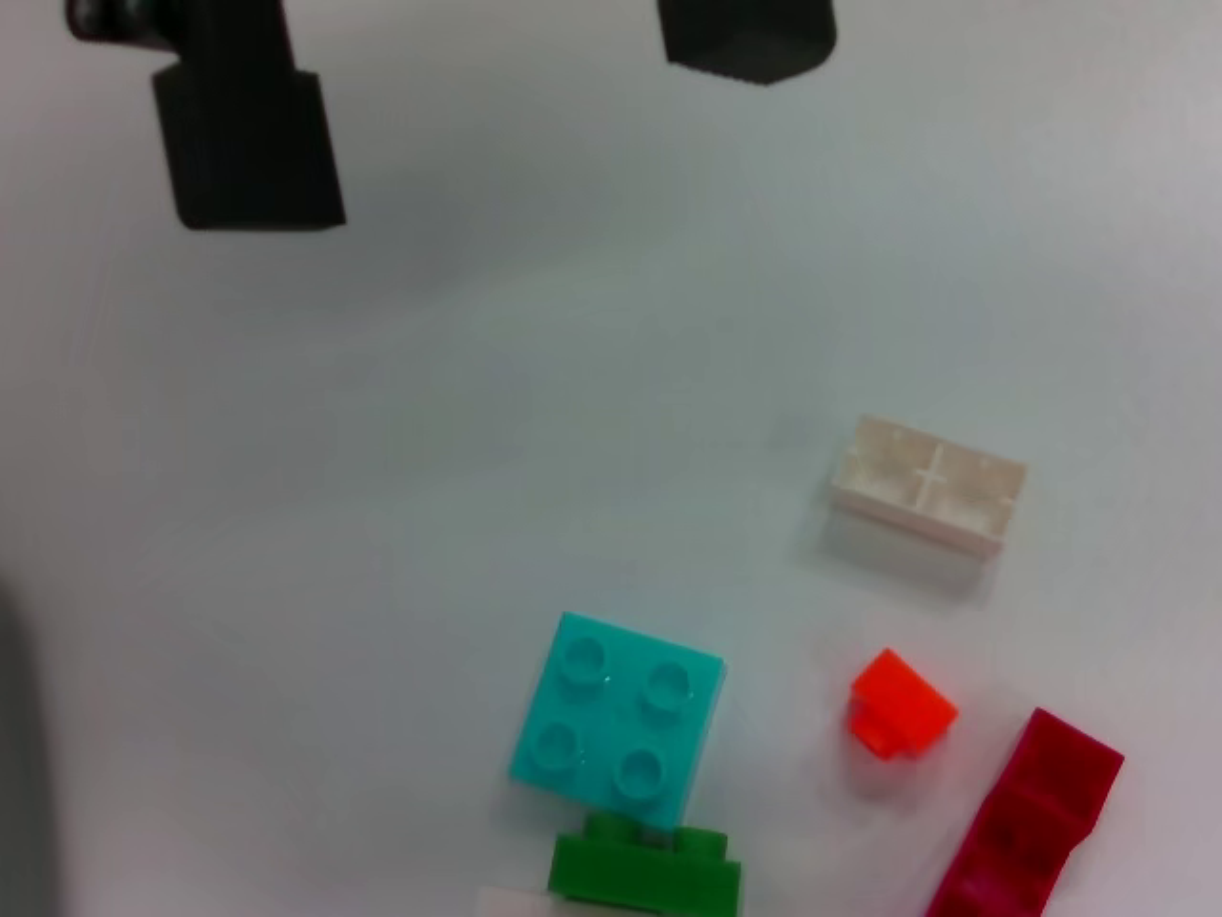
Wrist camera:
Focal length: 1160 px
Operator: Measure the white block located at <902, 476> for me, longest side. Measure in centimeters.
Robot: 2.9 centimetres
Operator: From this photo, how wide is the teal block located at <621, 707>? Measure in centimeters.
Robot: 3.0 centimetres
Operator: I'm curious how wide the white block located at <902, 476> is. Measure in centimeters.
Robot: 1.7 centimetres
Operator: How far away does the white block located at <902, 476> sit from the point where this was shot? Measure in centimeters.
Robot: 20.7 centimetres
